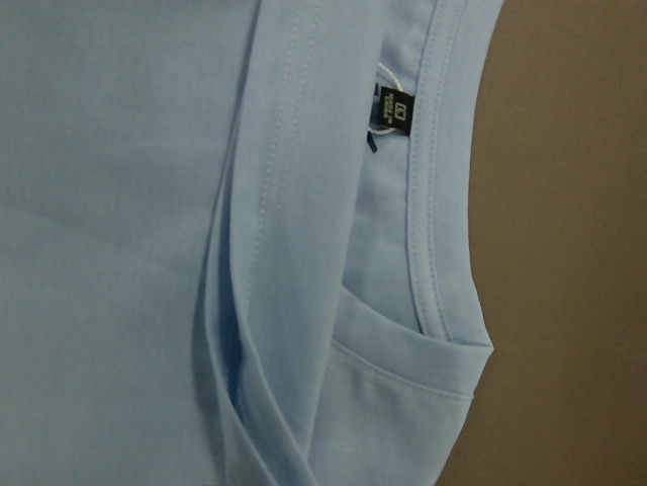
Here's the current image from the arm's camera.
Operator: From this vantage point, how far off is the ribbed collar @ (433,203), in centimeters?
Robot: 17.4cm.
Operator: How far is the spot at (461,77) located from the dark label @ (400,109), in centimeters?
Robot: 2.9cm.
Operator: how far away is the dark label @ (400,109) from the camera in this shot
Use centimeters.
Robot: 17.1cm.
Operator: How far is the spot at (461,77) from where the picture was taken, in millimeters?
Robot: 177mm.
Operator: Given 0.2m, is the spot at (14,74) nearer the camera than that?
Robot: Yes.
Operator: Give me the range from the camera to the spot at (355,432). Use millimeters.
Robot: 163mm.
